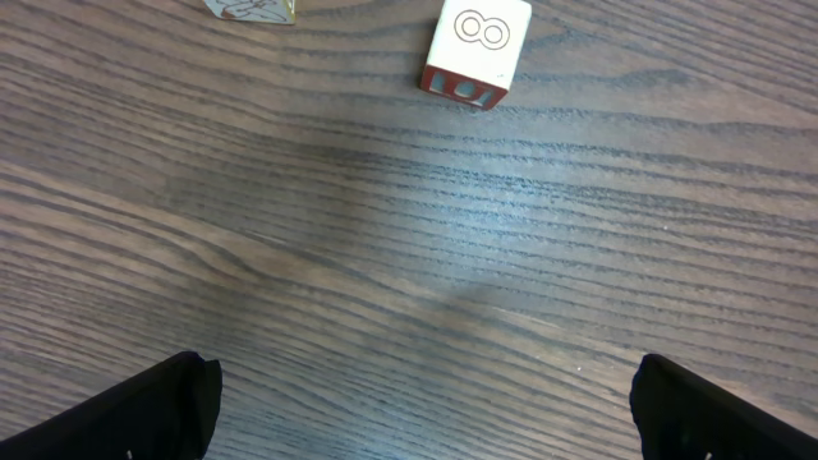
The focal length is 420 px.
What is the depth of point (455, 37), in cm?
13.8
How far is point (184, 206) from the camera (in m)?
0.17
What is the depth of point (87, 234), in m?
0.17
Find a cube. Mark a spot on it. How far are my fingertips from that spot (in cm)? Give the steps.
Where the fingertips would meet: pixel (406, 378), depth ≈ 9.5 cm
Cube: pixel (481, 31), depth ≈ 13.9 cm
Ahead = object depth − fingertip depth = 13.9 − 9.5 = 4.4 cm
Right of the fingertips ≈ 2.5 cm
Down from the fingertips ≈ -10.1 cm
Distance = √(ahead² + right² + down²) = √(4.4² + 2.5² + (-10.1)²) = 11.3 cm
